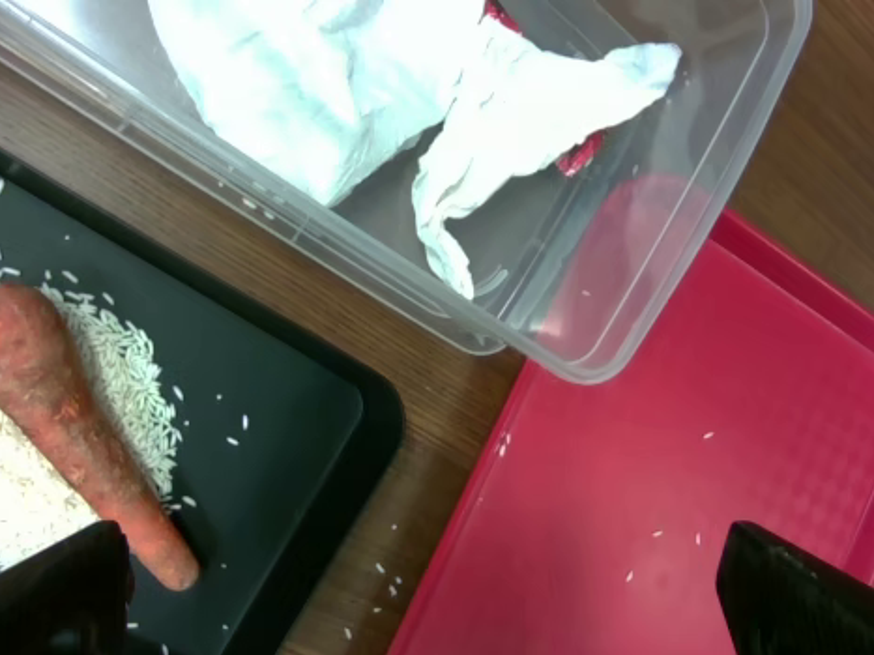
- What's the sideways correction so the jaws line up with the red tray at <762, 422>, in centimeters? Tell me briefly.
- I'd say 21 centimetres to the right.
- What's the approach distance from the fingertips to the black tray at <281, 487>, in centimeters? Tell me briefly.
- Looks like 16 centimetres.
- How far does the arm still need to advance before the fingertips are even with the red tray at <762, 422>, in centimeters? Tell me briefly.
- It's 24 centimetres.
